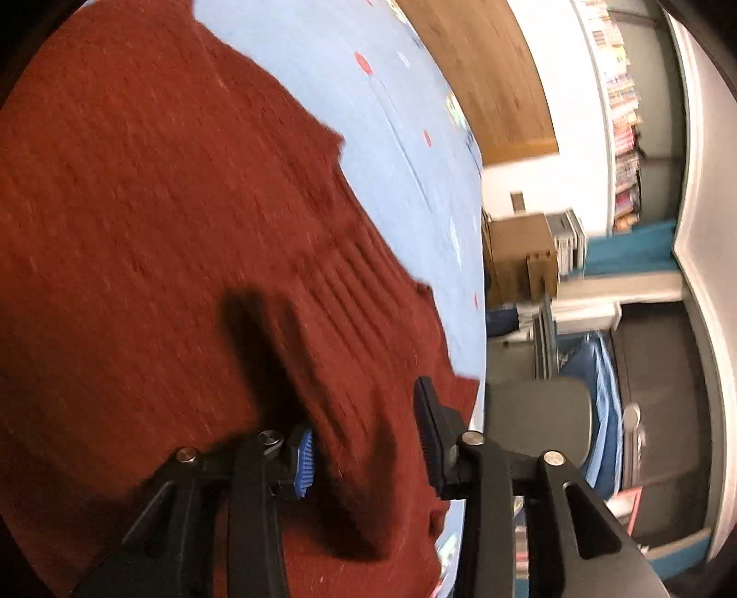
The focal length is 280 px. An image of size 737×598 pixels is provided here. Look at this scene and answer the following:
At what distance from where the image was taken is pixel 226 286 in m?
0.10

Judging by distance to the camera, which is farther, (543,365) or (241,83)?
(543,365)

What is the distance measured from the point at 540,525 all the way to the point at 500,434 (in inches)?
44.72

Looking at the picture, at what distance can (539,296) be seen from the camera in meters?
1.70

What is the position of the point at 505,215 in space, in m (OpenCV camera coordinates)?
(0.962, -0.673, 1.775)

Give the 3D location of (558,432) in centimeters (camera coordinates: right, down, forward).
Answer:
(70.7, 46.4, 82.0)

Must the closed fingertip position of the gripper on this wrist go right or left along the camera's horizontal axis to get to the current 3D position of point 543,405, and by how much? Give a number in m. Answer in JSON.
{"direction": "right", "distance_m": 0.686}

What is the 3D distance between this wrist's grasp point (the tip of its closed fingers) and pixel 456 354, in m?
0.44

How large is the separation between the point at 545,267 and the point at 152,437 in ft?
6.16

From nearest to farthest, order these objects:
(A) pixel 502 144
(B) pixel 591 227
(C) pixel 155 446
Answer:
(C) pixel 155 446, (A) pixel 502 144, (B) pixel 591 227

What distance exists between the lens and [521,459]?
0.06 m

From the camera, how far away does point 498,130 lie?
1.22 meters

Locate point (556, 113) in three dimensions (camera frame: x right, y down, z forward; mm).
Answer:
(1038, -1097, 1031)

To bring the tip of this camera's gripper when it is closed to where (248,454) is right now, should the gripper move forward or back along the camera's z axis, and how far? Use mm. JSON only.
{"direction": "back", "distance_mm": 69}

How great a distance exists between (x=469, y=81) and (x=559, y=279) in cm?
146.9

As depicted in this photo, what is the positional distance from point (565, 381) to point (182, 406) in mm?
1213

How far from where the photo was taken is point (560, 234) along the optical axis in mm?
1487

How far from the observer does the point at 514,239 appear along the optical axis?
1.66 m

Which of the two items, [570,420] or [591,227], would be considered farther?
[591,227]

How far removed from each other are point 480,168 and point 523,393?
3.701ft

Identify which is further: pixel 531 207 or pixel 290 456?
pixel 531 207

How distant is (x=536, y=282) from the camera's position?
1622 millimetres

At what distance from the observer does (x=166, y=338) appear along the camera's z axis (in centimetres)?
7.7

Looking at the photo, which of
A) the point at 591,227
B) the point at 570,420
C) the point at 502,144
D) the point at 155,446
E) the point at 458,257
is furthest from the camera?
the point at 591,227

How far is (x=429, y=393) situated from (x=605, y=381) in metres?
1.22

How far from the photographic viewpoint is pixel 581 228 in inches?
55.63

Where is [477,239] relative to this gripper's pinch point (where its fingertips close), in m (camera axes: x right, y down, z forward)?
(0.361, -0.271, 0.758)
